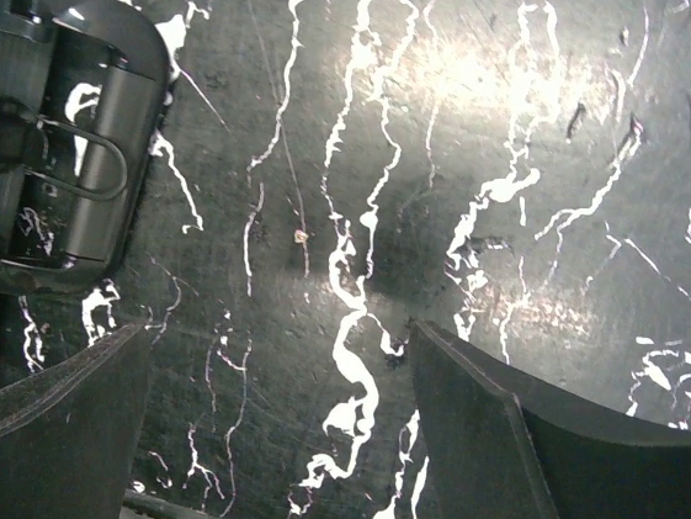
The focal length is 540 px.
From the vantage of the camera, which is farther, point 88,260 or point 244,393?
point 244,393

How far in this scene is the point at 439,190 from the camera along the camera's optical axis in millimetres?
234

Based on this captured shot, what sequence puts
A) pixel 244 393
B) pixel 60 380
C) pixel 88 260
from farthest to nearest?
pixel 244 393, pixel 88 260, pixel 60 380

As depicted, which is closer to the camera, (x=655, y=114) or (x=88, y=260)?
(x=655, y=114)

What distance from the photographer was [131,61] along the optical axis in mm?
217

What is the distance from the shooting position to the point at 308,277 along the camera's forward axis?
0.818 feet

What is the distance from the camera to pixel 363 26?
0.224m

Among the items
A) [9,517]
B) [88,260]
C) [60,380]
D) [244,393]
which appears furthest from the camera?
[244,393]

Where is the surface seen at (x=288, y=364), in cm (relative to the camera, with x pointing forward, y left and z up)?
(26.0, 2.8, -5.1)

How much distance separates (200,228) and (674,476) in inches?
8.91

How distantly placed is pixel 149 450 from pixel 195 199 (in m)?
0.142

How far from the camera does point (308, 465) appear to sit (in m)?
0.270

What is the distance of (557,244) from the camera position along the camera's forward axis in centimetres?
23.3

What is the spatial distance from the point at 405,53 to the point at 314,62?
0.038 metres

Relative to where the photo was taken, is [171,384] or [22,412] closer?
[22,412]

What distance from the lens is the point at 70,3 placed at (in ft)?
0.648

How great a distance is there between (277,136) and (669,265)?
0.171 metres

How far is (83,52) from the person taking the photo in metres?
0.241

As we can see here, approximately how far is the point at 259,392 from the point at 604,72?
0.673 feet

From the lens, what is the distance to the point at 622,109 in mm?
219

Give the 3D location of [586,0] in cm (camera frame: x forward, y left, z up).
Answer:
(21.3, -9.1, 9.8)

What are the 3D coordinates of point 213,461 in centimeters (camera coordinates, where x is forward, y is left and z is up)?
(27.7, 7.0, -10.8)

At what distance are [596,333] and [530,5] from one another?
13.6 centimetres
